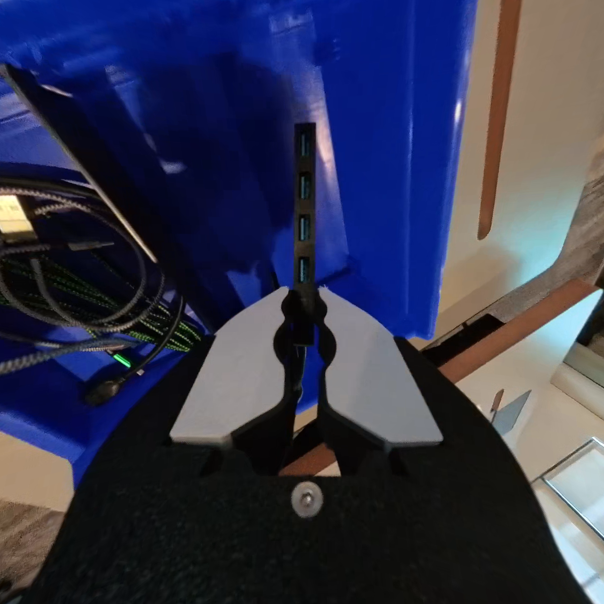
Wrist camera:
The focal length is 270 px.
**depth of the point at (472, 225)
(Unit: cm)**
about 31.8cm

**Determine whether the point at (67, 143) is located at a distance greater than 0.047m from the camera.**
yep

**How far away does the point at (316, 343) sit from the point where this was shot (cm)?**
about 22.9cm

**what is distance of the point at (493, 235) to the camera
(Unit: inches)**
about 13.5in

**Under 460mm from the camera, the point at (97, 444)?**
yep

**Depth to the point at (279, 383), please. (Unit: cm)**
about 7.6cm

